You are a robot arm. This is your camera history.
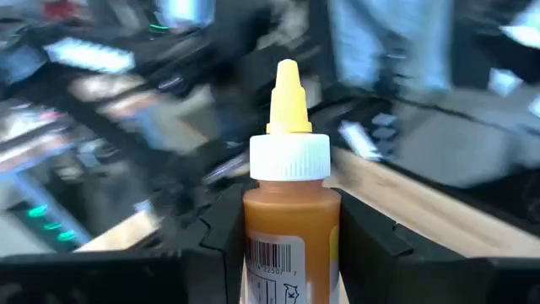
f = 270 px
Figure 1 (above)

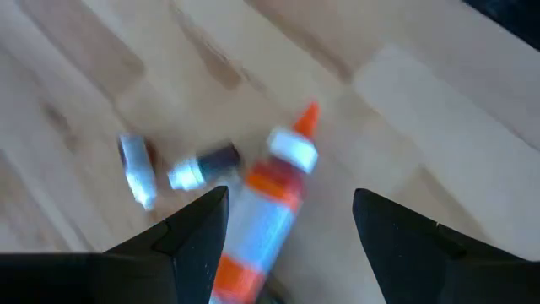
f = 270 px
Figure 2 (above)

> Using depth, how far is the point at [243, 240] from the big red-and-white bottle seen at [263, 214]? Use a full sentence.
Measured point to point, the point at [243, 240] and the big red-and-white bottle seen at [263, 214] are 1.7 cm apart.
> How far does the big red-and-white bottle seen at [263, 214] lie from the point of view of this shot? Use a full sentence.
The distance between the camera and the big red-and-white bottle seen at [263, 214] comes out to 14.6 cm.
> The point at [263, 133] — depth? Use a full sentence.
The distance from the camera to the point at [263, 133] is 18.7 cm.
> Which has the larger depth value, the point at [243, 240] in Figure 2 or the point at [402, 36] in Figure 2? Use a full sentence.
Seen from the camera, of the point at [243, 240] in Figure 2 and the point at [402, 36] in Figure 2 the further one is the point at [402, 36] in Figure 2.
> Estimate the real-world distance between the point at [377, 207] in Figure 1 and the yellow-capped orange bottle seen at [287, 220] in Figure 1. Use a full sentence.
Measured point to point, the point at [377, 207] in Figure 1 and the yellow-capped orange bottle seen at [287, 220] in Figure 1 are 44.7 cm apart.
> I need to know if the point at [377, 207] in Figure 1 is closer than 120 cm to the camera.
yes
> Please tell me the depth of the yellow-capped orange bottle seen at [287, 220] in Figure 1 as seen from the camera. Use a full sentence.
The z-distance from the camera to the yellow-capped orange bottle seen at [287, 220] in Figure 1 is 7.9 cm.
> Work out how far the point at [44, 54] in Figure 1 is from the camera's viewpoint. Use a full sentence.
The point at [44, 54] in Figure 1 lies at roughly 37.1 cm from the camera.
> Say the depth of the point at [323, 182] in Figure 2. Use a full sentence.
From the look of it, the point at [323, 182] in Figure 2 is 17.6 cm from the camera.
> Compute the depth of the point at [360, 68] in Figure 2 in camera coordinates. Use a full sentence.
Along the camera's viewing axis, the point at [360, 68] in Figure 2 is 18.4 cm out.
